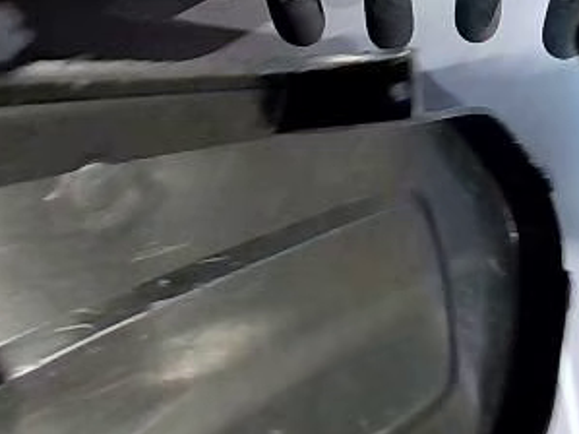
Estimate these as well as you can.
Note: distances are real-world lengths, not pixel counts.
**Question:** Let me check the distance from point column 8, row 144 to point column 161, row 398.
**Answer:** approx. 6.6 centimeters

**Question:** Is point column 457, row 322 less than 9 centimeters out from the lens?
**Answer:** no

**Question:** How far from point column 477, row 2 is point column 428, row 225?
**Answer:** approx. 8.0 centimeters

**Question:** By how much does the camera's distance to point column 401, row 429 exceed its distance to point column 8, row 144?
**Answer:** approx. 3.9 centimeters

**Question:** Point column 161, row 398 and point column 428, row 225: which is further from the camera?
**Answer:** point column 428, row 225

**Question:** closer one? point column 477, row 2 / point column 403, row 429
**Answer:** point column 477, row 2

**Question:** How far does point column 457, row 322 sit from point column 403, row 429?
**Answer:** approx. 4.1 centimeters

